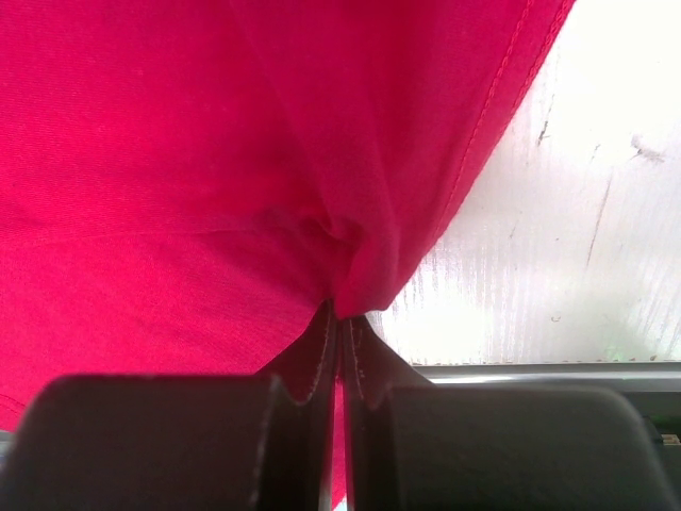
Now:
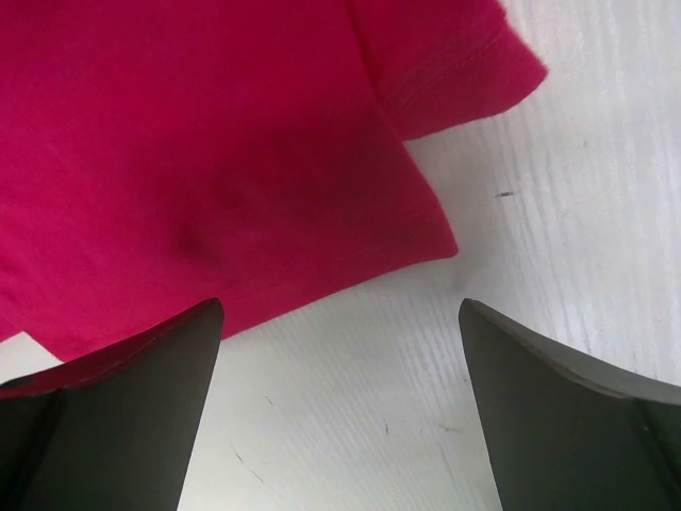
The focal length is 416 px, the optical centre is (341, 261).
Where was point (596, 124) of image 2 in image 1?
out of view
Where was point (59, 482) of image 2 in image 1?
on the gripper
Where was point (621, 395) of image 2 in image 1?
on the gripper
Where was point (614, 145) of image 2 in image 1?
out of view
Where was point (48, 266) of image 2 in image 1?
out of view
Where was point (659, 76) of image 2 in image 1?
out of view
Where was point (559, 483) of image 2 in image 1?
on the gripper
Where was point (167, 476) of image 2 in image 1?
on the gripper
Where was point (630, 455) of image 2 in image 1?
on the gripper
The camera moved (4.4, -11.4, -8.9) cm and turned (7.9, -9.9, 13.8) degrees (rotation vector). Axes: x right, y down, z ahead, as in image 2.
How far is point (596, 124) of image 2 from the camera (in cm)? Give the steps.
In image 1: out of view, so can't triangulate
Depth ≈ 12.8 cm
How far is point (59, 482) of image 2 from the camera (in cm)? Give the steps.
In image 1: it moves with the camera, so can't triangulate
Depth ≈ 6.8 cm
